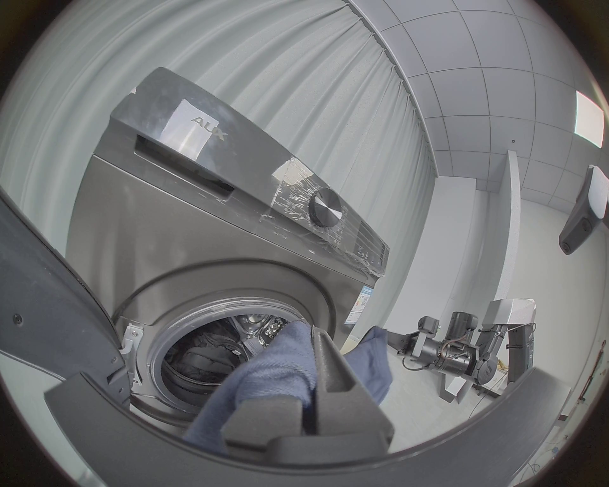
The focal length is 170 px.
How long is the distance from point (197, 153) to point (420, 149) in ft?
8.531

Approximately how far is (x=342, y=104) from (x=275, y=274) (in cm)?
117.0

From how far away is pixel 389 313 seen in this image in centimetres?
224.8

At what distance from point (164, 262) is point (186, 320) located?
0.087 meters

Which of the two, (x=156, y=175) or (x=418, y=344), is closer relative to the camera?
(x=156, y=175)

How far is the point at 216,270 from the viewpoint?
0.631ft

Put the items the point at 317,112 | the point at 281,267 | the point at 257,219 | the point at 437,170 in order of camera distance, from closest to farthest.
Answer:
the point at 257,219, the point at 281,267, the point at 317,112, the point at 437,170

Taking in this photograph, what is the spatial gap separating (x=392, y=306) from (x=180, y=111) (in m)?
2.805

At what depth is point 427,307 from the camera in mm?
1950

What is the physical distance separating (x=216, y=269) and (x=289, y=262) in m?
0.102

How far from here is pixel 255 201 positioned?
7.41 inches

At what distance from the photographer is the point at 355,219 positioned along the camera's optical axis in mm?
315

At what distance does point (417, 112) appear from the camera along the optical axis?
148.1 cm

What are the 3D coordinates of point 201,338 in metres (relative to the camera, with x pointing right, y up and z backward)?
(-0.319, -0.302, -0.425)

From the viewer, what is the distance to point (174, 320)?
0.173 metres

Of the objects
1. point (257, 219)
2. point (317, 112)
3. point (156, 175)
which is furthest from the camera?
point (317, 112)

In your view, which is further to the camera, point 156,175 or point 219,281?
point 219,281

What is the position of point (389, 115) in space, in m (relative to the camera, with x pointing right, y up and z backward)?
(0.796, 1.178, -1.165)

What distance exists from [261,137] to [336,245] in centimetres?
20.0

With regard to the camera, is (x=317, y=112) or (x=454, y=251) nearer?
(x=317, y=112)

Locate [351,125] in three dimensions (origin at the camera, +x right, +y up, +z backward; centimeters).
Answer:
(32.9, 79.8, -94.0)

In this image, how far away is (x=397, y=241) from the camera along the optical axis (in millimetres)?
1725

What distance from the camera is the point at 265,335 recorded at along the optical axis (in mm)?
587
